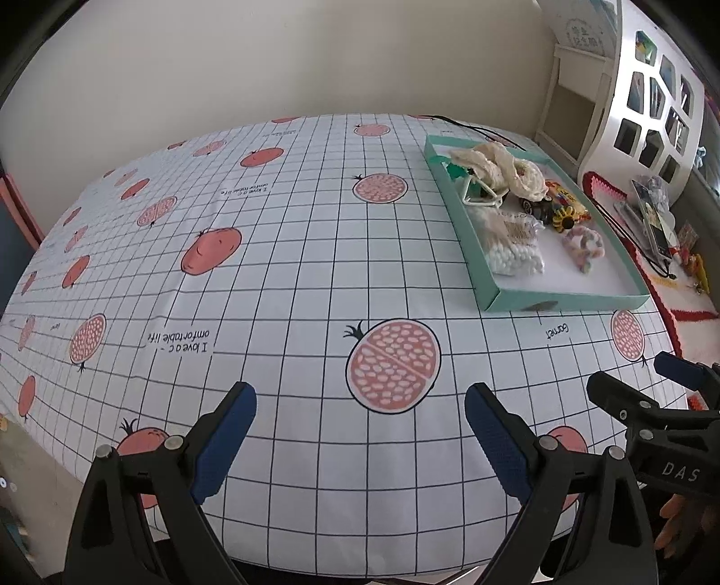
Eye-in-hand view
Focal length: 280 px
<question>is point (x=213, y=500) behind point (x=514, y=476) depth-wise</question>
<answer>yes</answer>
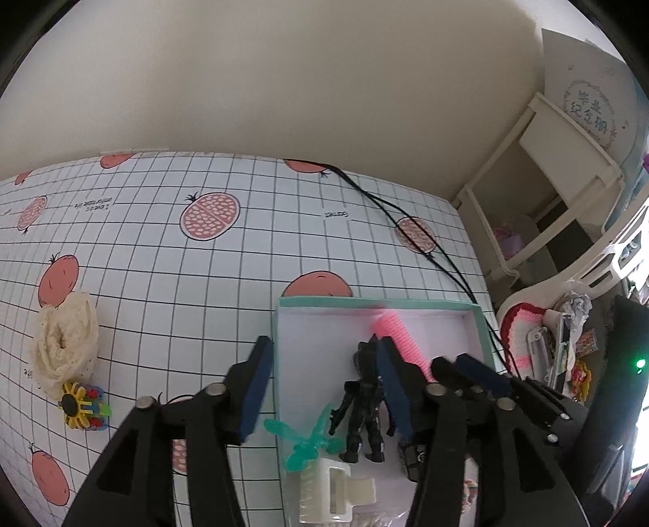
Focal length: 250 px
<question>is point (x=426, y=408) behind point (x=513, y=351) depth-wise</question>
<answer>no</answer>
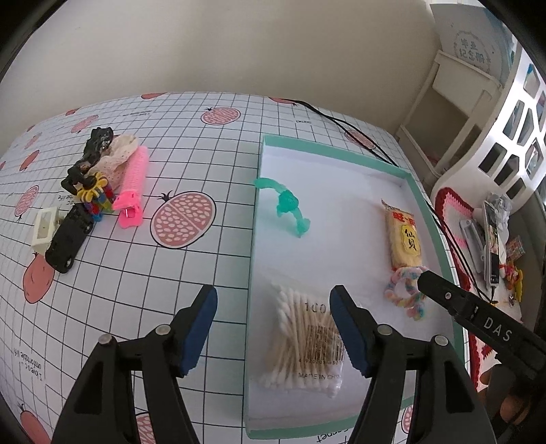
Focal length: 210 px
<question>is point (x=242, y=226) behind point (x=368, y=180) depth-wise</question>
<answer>no</answer>
